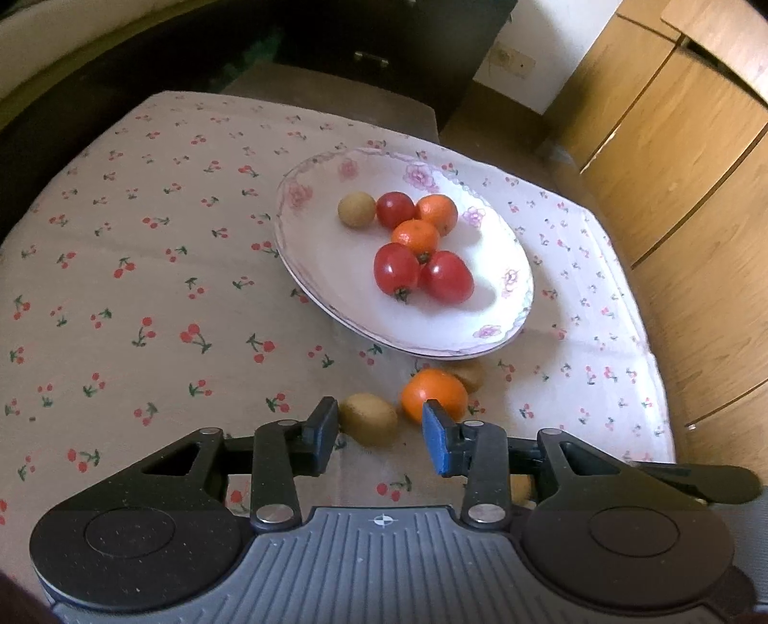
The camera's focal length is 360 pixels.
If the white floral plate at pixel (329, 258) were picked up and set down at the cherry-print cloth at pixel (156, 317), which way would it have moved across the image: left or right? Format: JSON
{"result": "left"}

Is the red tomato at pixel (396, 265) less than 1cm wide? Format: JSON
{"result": false}

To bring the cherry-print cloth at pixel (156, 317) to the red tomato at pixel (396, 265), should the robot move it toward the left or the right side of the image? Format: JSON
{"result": "right"}

